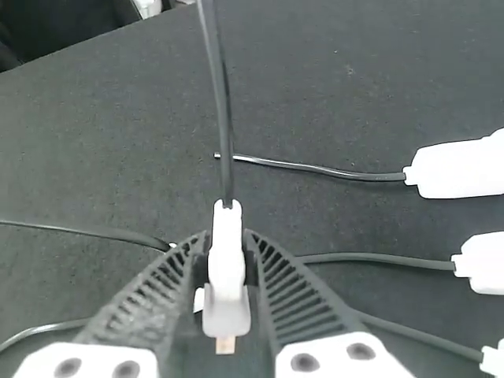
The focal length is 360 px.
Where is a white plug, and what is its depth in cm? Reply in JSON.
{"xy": [457, 169], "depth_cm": 20.1}
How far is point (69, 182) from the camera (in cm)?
28.8
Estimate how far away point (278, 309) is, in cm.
8.9
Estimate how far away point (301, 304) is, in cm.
9.0
